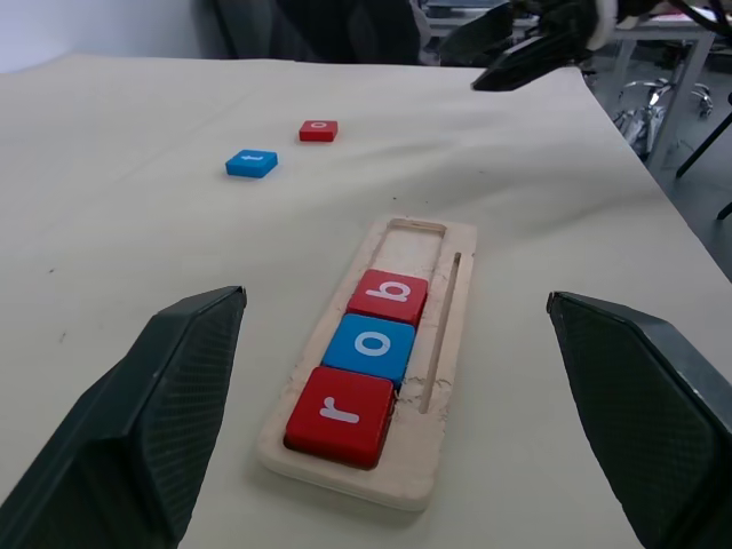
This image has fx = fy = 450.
> Give me the range from the camera to the point at x=28, y=225. (Unit: cm)
Around 28.9 centimeters.
> Give me the range from the camera to the point at x=284, y=531. (Unit: cm)
Around 13.5 centimeters.
> Give me the range from the camera to the point at x=548, y=233. (Unit: cm)
Around 27.7 centimeters.
> Give me the range from the camera to the point at x=329, y=158. (Unit: cm)
Around 38.0 centimeters.
> Give me the range from the camera to the point at x=676, y=427. (Unit: cm)
Around 6.4 centimeters.
